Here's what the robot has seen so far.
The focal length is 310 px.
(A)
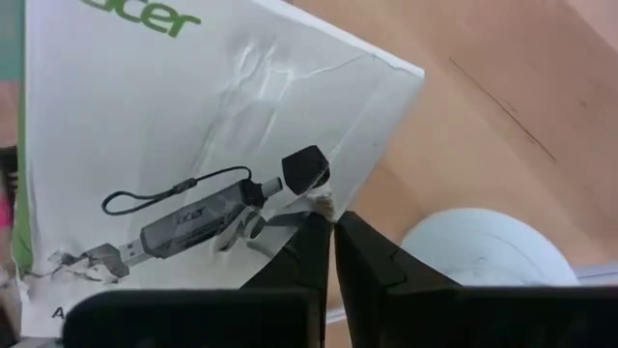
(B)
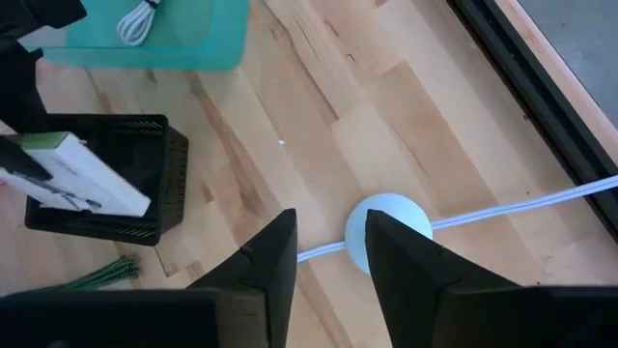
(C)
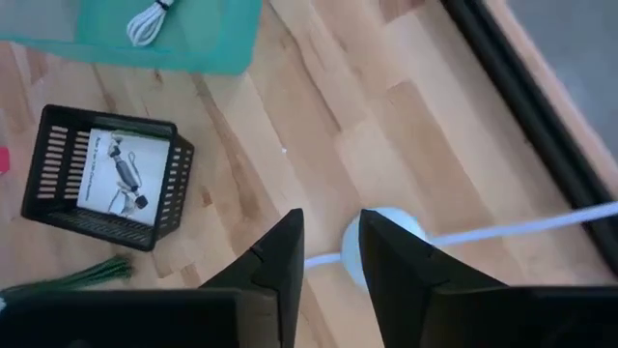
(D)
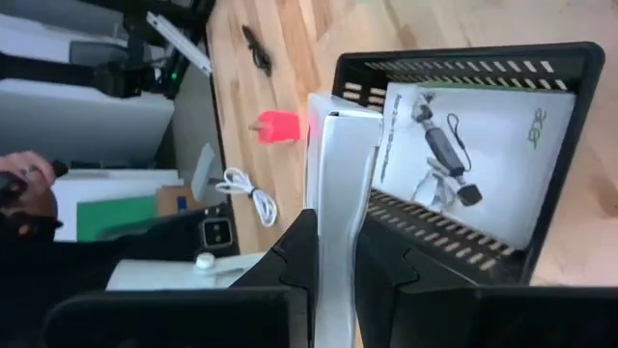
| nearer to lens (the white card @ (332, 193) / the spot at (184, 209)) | the white card @ (332, 193) |
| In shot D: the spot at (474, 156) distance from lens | 189 mm |
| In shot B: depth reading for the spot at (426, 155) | 262 mm |
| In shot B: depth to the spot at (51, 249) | 363 mm |
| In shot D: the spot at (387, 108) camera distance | 244 mm |
